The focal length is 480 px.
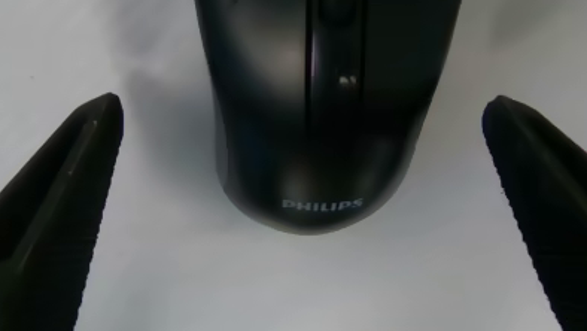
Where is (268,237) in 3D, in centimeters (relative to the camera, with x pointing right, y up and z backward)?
(-0.9, -2.6, -17.9)

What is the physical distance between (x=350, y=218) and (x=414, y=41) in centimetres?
4.7

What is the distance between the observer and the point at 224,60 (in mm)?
101

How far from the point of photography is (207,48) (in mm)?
103

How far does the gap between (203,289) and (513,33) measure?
0.470 ft

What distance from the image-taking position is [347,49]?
96 millimetres

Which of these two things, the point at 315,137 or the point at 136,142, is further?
the point at 136,142

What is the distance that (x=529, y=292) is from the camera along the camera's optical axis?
0.215 meters

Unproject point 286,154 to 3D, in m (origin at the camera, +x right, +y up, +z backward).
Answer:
(-0.002, 0.003, -0.109)

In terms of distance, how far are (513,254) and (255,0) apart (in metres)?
0.155

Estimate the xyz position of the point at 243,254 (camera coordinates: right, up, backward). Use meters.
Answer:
(-0.019, -0.033, -0.184)

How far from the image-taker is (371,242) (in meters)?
0.185

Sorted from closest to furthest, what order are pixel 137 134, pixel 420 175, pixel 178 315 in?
pixel 137 134, pixel 420 175, pixel 178 315

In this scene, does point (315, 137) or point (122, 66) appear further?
point (122, 66)

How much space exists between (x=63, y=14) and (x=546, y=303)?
22.1 centimetres

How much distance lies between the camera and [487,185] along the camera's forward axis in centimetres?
17.2

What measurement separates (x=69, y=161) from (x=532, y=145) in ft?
0.309

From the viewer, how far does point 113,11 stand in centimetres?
12.0

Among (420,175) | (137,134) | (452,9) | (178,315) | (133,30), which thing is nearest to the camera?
(452,9)

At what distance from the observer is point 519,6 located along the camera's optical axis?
130 mm

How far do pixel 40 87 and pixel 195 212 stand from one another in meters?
0.065

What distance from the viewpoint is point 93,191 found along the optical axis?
3.95 inches

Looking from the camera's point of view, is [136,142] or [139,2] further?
[136,142]
